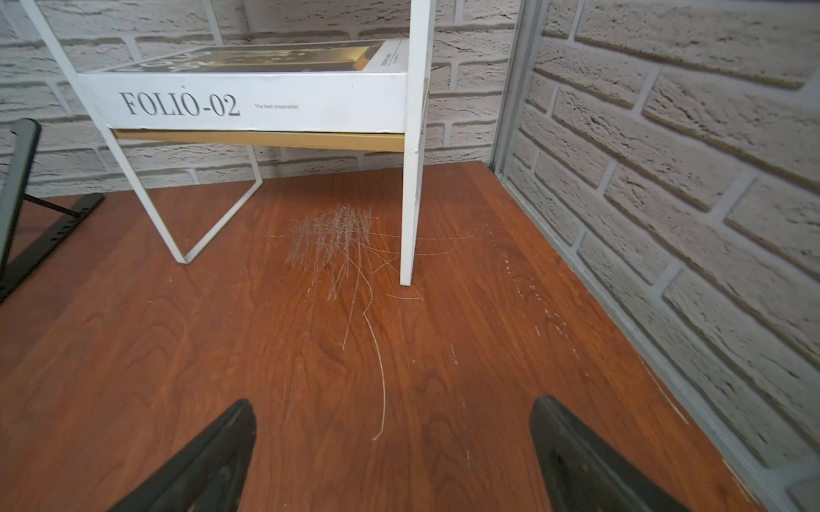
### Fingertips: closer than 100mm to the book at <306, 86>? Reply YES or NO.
NO

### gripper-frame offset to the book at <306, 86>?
74mm left, 96mm up and 195mm forward

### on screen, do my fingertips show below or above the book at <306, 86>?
below

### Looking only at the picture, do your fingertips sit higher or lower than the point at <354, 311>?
lower

